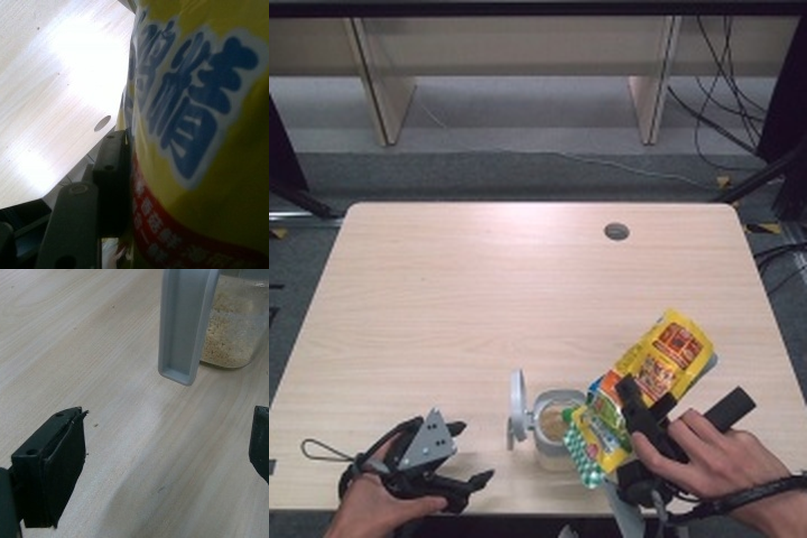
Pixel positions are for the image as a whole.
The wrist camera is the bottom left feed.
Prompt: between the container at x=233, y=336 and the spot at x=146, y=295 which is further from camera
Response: spot at x=146, y=295

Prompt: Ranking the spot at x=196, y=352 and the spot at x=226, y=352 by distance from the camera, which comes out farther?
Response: spot at x=226, y=352

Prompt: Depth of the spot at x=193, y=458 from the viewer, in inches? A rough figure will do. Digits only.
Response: 6

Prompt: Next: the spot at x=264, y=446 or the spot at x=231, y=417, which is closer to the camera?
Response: spot at x=264, y=446

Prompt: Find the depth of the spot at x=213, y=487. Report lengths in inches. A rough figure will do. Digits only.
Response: 5

